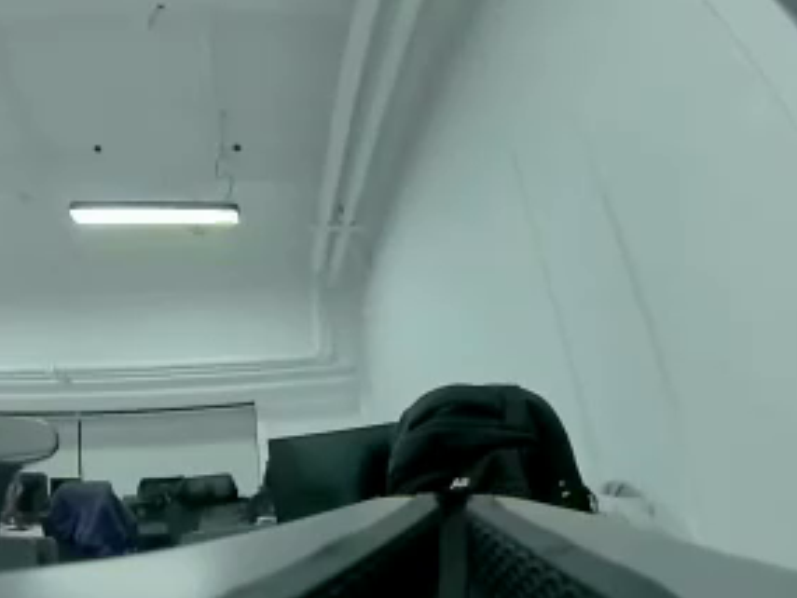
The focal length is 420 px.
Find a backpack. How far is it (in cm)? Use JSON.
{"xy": [496, 437], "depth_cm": 62.3}
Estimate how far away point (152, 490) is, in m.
2.185
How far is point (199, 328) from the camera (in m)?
3.405
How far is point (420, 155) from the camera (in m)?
2.325
